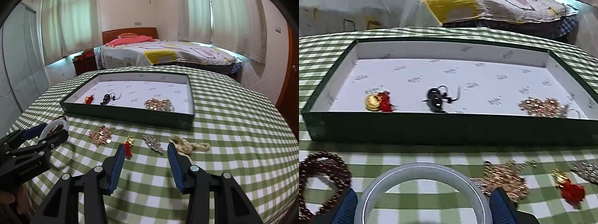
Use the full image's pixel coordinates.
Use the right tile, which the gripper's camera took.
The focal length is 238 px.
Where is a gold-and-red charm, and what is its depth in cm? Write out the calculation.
Pixel: (379, 101)
Edges: (364, 101), (390, 101)
Apparent size = 390 - 364 = 26 px
Physical size ≈ 2.8 cm
Depth = focal length · physical size / apparent size = 238 · 2.8 / 26 = 25.6 cm
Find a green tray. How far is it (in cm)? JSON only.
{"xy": [455, 130], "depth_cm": 20.1}
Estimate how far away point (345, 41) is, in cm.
44.3
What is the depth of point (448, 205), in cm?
16.6
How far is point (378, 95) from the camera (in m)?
0.26
